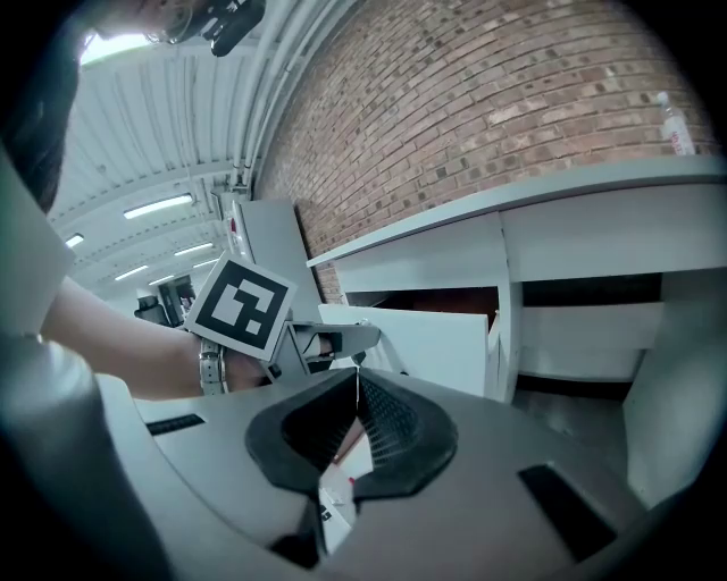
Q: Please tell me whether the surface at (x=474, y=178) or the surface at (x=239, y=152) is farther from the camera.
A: surface at (x=239, y=152)
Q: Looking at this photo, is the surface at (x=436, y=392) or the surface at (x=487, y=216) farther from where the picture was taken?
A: surface at (x=487, y=216)
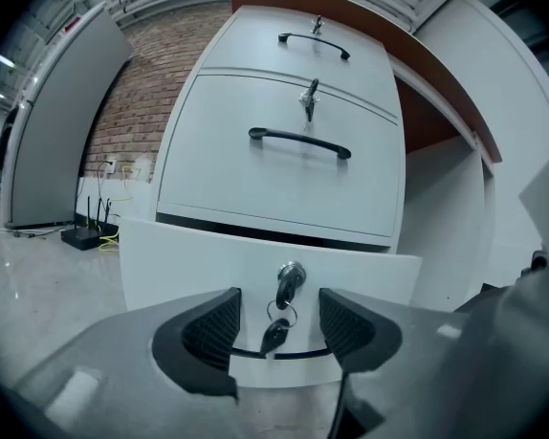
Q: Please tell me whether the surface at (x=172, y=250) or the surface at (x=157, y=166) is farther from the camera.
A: surface at (x=157, y=166)
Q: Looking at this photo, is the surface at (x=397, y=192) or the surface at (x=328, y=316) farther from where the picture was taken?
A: surface at (x=397, y=192)
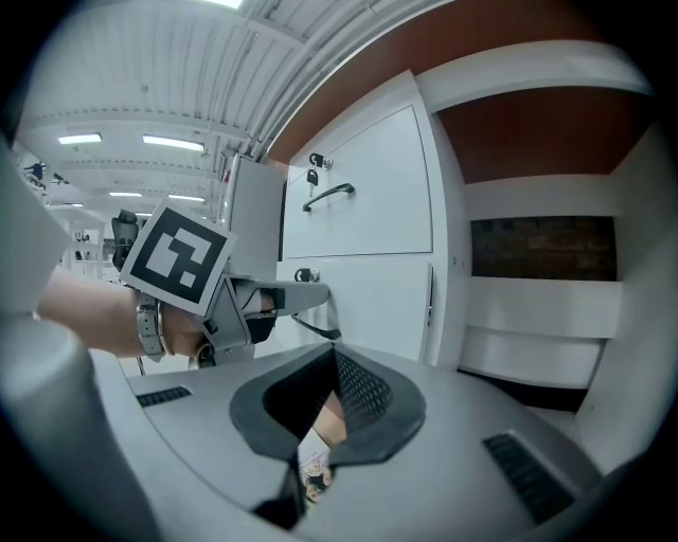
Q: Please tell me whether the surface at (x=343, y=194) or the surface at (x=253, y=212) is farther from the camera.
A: surface at (x=253, y=212)
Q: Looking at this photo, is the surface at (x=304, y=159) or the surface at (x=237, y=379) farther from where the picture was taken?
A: surface at (x=304, y=159)
